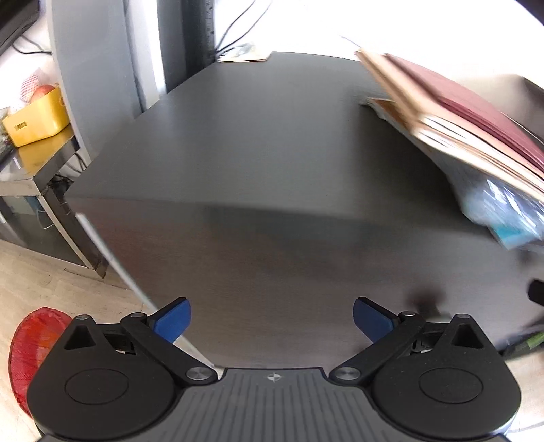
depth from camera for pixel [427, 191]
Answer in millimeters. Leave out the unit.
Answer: 134
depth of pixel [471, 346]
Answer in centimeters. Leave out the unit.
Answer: 7
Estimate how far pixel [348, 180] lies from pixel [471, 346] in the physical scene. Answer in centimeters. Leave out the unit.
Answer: 11
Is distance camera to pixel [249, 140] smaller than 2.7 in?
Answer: no
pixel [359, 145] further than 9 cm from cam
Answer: yes
